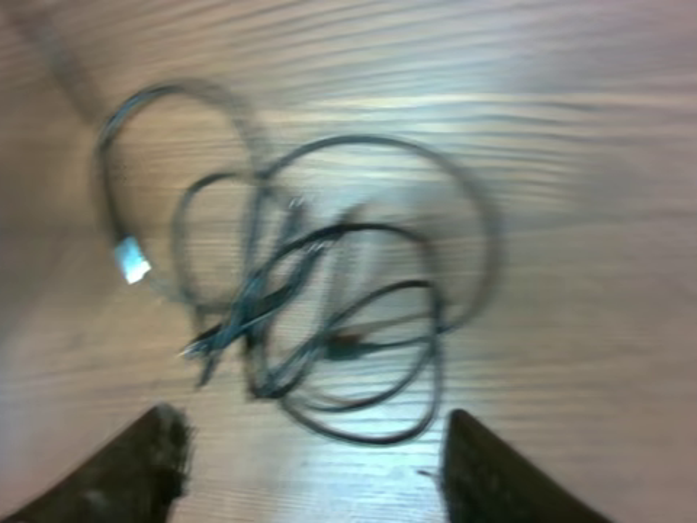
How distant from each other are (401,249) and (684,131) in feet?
0.56

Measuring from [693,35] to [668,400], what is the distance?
0.21 metres

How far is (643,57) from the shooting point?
268 mm

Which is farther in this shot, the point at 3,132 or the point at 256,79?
the point at 3,132

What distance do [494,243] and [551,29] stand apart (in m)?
0.12

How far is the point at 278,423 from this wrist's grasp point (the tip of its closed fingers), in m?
0.27

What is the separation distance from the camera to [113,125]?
32.0 cm

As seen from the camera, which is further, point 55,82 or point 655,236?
point 55,82

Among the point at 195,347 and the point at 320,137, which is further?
the point at 195,347

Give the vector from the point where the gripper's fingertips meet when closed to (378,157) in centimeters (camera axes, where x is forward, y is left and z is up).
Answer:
(20.4, -2.4, 10.0)

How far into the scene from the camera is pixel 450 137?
0.29m

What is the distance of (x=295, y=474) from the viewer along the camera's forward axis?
1.158 feet

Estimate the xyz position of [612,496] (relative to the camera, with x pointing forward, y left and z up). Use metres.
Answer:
(0.319, -0.173, -0.154)

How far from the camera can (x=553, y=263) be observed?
0.30 meters

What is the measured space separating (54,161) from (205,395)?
20.7 centimetres

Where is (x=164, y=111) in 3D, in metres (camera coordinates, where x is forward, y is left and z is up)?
(0.313, 0.126, 0.103)

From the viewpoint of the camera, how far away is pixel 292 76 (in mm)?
296

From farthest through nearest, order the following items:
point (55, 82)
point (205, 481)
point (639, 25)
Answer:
point (205, 481) > point (55, 82) > point (639, 25)

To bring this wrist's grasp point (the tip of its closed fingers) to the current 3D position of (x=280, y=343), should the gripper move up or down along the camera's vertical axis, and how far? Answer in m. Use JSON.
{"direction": "down", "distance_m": 0.024}

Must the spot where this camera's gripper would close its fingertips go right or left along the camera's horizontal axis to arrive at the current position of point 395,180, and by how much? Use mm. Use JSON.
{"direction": "right", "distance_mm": 35}

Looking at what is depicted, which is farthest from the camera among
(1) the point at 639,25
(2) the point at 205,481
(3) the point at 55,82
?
(2) the point at 205,481

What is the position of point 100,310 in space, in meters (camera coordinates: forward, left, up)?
(0.351, 0.191, -0.038)

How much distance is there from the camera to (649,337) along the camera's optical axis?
0.971ft

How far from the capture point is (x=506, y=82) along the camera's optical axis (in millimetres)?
280

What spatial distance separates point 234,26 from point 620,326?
1.001 feet

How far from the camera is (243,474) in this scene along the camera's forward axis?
0.36 meters

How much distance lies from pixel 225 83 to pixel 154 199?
0.313ft
